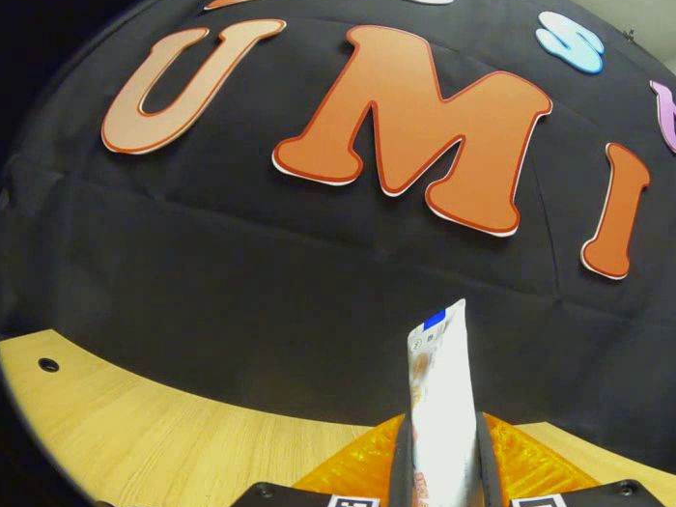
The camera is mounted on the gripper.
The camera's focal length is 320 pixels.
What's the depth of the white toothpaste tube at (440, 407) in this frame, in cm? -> 10.2 centimeters
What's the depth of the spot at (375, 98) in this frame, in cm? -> 38.3 centimeters
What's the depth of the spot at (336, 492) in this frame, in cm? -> 6.4 centimeters
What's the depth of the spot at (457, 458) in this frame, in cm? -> 7.9 centimeters
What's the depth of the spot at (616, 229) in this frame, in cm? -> 41.0 centimeters
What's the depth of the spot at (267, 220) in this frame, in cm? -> 38.8 centimeters
